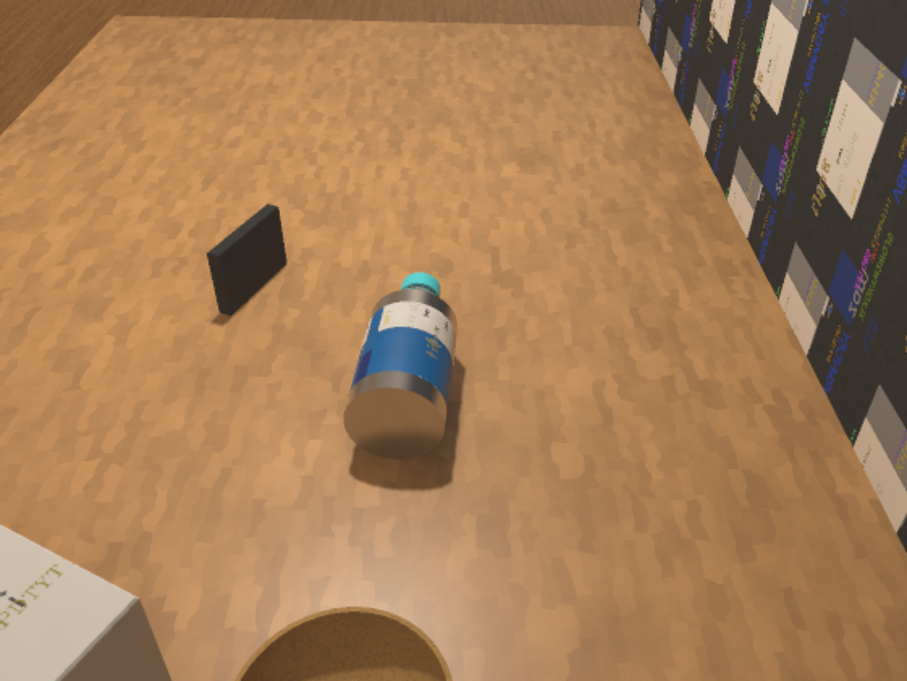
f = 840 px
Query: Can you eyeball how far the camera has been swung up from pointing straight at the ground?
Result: Around 50 deg.
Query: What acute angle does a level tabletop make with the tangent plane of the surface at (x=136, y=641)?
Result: Around 90 deg.
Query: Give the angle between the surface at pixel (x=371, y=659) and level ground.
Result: Around 42 deg.
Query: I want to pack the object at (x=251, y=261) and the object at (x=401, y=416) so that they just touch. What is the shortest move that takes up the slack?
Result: Around 12.2 cm.
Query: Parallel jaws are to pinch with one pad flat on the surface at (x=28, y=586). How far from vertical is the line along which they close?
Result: Around 0 deg.
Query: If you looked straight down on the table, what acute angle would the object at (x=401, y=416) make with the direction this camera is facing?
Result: Around 5 deg.
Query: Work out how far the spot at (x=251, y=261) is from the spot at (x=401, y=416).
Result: Around 22.1 cm.
